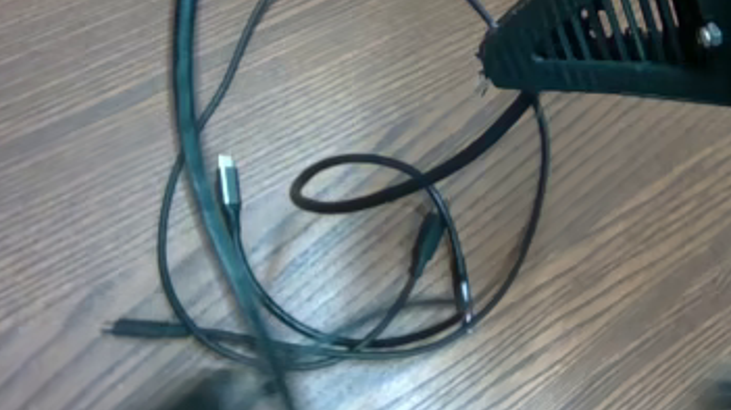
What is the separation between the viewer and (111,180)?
39.1cm

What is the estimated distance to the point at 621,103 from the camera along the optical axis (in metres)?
0.44

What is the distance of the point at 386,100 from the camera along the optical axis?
42.4 cm

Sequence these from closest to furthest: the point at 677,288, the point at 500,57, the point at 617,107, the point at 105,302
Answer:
the point at 500,57 < the point at 105,302 < the point at 677,288 < the point at 617,107

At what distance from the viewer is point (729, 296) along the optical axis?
411mm

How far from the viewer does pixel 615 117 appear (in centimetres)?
44.0

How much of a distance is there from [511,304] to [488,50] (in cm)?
23.2

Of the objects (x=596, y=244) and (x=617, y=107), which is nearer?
(x=596, y=244)

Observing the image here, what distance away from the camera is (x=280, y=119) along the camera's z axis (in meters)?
0.41

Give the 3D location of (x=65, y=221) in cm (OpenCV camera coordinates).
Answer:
(-15.2, 0.8, 38.3)

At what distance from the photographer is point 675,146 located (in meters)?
0.44

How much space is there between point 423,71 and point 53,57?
21.1 centimetres

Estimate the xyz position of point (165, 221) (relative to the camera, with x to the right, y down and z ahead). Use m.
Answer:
(-0.104, 0.008, 0.386)

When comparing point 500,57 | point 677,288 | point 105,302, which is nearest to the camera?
point 500,57

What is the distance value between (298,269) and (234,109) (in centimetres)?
10.2

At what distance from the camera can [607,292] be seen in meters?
0.40

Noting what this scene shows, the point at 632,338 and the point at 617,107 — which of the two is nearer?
the point at 632,338

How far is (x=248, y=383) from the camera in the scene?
0.37 metres

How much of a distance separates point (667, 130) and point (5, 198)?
0.40 metres

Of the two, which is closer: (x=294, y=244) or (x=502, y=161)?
(x=294, y=244)

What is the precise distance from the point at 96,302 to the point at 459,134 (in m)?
0.22

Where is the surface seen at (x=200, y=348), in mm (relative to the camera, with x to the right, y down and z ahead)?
(-82, 73, 370)

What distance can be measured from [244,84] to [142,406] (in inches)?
7.21
